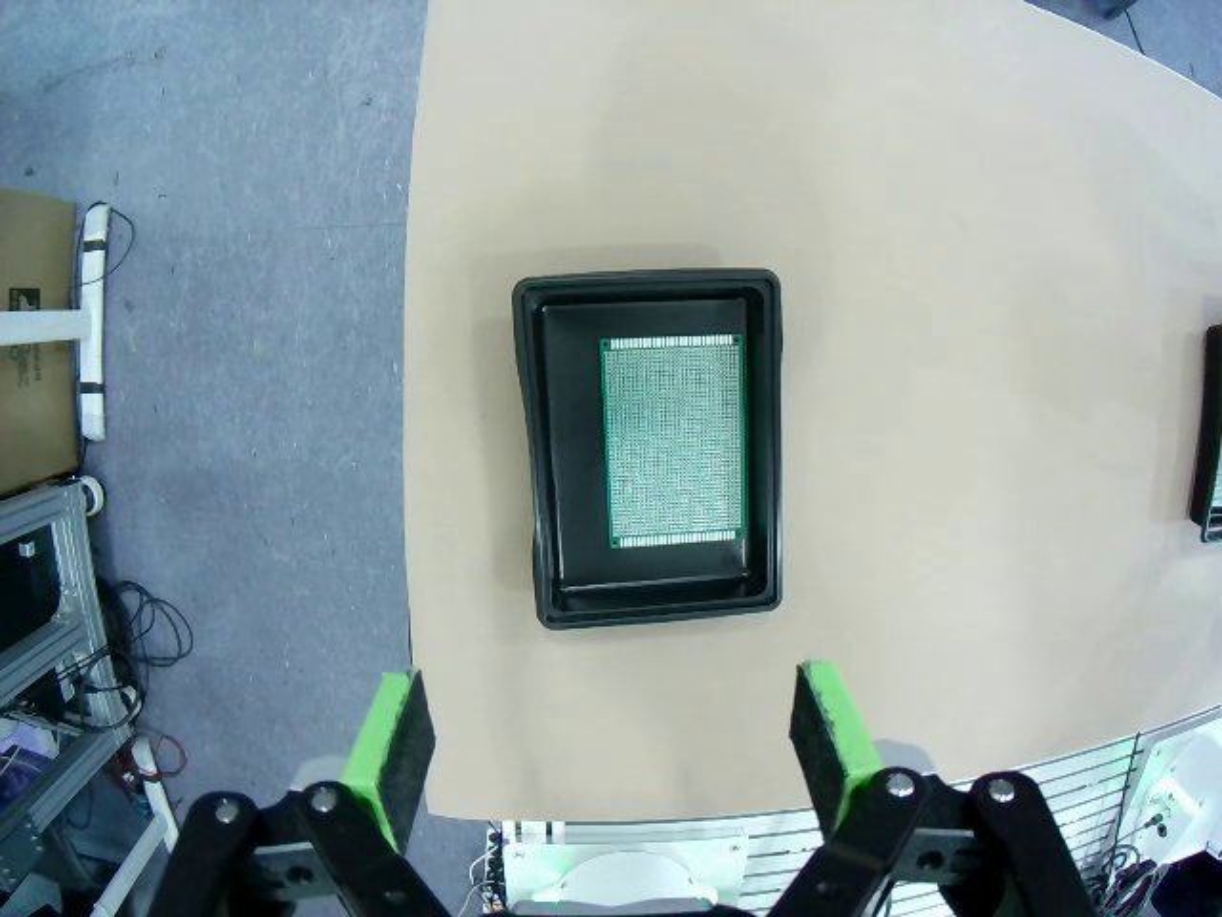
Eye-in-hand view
(1) Not the length, the width: how wide is the black tray near 592,581? Tell me briefly.
Solution: The black tray near 592,581 is approximately 13.1 centimetres in width.
(2) Report the longest visible dimension of the black tray near 592,581. Tell me briefly.
Solution: The longest measurement of the black tray near 592,581 is around 18.9 centimetres.
